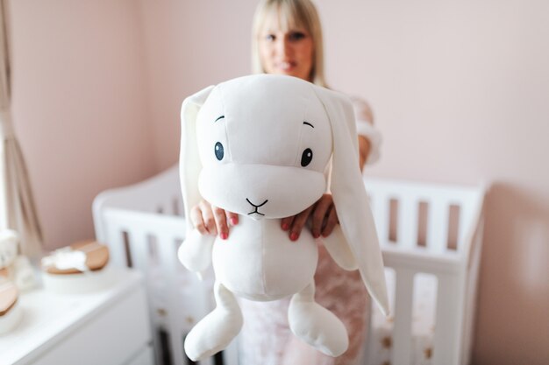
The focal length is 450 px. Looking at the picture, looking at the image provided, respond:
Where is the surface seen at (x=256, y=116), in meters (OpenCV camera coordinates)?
(-0.03, -0.09, 0.65)

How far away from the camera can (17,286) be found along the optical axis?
122 centimetres

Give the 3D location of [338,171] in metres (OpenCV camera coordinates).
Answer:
(0.10, -0.02, 0.72)

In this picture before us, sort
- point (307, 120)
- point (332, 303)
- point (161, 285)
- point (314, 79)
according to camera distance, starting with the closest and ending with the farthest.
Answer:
point (307, 120), point (332, 303), point (314, 79), point (161, 285)

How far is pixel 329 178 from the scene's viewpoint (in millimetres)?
830

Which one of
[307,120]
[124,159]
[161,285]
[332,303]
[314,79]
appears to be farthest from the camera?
[124,159]

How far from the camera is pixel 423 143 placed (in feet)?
5.38

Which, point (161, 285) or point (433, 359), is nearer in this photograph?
point (433, 359)

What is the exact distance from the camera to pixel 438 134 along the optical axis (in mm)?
1608

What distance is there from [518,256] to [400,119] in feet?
2.07

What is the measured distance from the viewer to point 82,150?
5.40ft

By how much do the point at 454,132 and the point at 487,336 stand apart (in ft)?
2.56

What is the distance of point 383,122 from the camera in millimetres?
1677

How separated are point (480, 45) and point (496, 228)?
0.63 metres

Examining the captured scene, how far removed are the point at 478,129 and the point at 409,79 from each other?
0.95 feet

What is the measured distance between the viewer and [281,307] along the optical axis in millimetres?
908

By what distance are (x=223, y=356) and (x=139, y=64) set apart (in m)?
1.22

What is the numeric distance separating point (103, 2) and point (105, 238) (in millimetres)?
893

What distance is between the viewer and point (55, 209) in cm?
157

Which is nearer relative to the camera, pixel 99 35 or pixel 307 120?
pixel 307 120

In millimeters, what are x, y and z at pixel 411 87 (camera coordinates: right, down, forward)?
(485, -338, 1604)

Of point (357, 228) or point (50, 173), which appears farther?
point (50, 173)

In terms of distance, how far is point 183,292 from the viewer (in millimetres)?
1379
